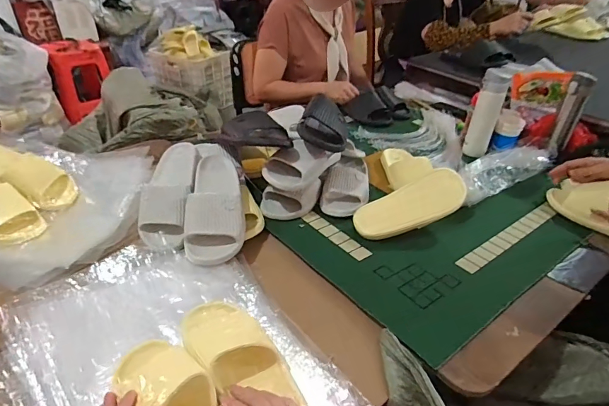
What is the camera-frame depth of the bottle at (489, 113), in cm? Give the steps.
Opposite edges: (499, 69), (471, 159)
Real span parallel to the image plane ≈ 25.8 cm
Apparent span = √((499 − 471)² + (159 − 69)²) = 94 px
Focal length ≈ 400 px
Distance = focal length × real span ÷ apparent span = 400 × 25.8 ÷ 94 = 109.8 cm
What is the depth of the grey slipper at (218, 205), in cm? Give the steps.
Opposite edges: (215, 144), (214, 265)
Real span parallel to the image plane ≈ 23.4 cm
Apparent span = √((215 − 214)² + (265 − 144)²) = 121 px
Distance = focal length × real span ÷ apparent span = 400 × 23.4 ÷ 121 = 77.4 cm
